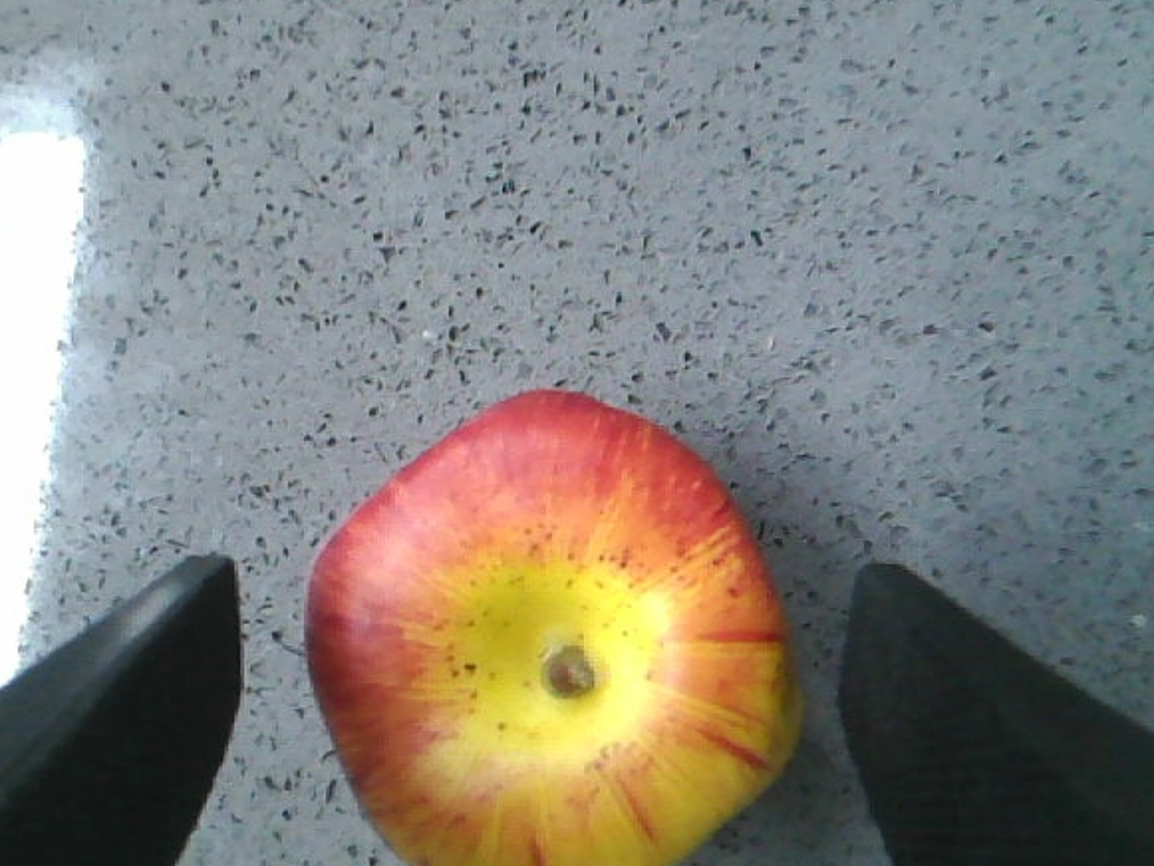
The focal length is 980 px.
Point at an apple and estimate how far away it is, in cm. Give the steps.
Pixel: (559, 694)
Edge pixels: (418, 460), (682, 855)
Span in pixels = √((682 - 418)² + (855 - 460)²) = 475 px
Real span ≈ 6.0 cm
Depth = focal length × real span / span in pixels = 980 × 6.0 / 475 = 12.4 cm
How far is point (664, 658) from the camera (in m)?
0.12
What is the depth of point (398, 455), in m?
0.19
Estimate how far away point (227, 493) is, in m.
0.19
